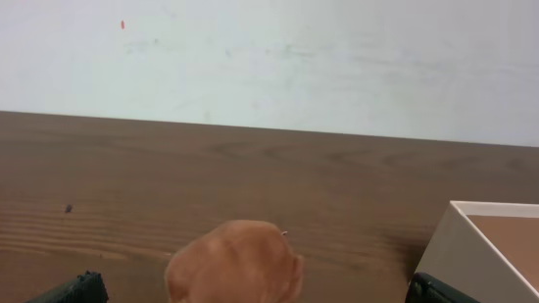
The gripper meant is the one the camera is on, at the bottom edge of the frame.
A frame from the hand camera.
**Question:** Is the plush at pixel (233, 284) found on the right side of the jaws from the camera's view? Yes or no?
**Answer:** no

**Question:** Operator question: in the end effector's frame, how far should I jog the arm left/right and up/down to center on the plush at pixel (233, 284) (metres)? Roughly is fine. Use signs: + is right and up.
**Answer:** (-0.01, -0.09)

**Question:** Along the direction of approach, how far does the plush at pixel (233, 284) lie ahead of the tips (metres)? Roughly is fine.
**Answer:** 0.09

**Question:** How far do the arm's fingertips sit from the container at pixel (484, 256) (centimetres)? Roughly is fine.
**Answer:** 21

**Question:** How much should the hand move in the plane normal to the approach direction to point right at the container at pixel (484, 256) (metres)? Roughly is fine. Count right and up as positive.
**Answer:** (0.16, -0.08)

